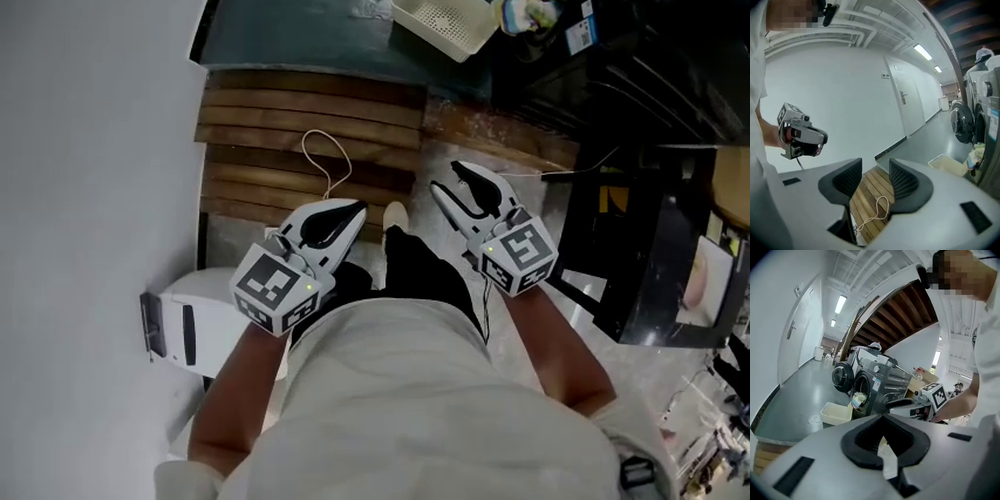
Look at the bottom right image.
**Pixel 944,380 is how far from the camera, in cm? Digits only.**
336.1

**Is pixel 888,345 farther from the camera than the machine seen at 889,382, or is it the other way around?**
pixel 888,345

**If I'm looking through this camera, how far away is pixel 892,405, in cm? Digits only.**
25.1

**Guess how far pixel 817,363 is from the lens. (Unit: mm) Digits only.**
3180

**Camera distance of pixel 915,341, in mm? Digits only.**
1822

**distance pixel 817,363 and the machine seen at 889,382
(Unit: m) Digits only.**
3.924

